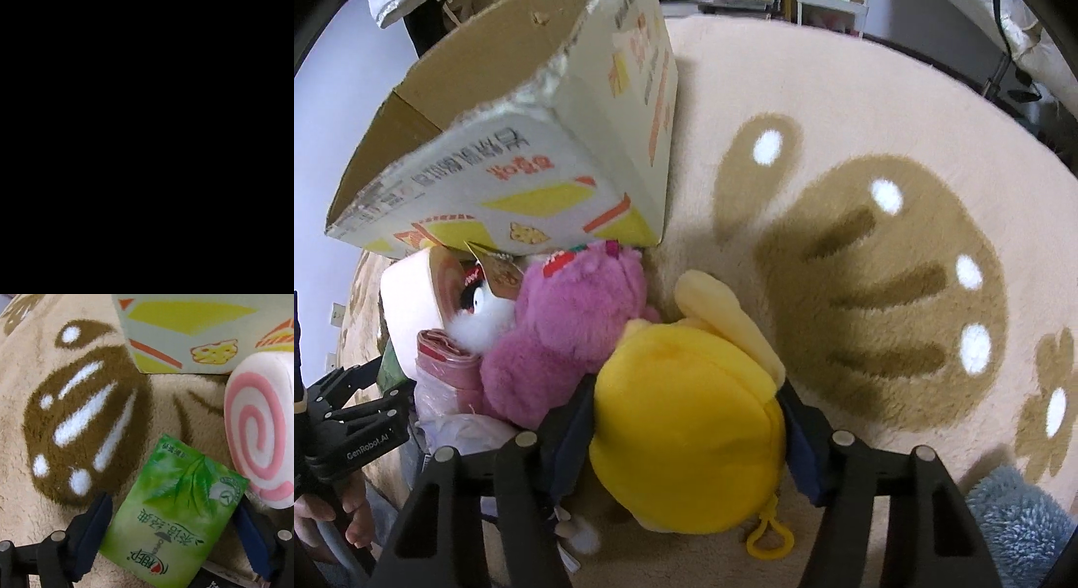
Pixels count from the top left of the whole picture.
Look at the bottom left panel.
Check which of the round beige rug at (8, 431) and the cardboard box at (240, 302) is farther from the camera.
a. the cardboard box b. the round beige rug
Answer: b
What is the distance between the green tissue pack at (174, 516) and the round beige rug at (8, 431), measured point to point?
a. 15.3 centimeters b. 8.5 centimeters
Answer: a
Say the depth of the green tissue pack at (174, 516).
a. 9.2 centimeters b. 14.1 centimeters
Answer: a
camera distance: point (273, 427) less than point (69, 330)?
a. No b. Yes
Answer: b
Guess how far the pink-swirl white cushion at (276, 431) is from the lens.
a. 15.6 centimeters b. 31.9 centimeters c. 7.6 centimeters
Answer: c
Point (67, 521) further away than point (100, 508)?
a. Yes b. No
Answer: a
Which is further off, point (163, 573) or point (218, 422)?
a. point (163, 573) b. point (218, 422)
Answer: b
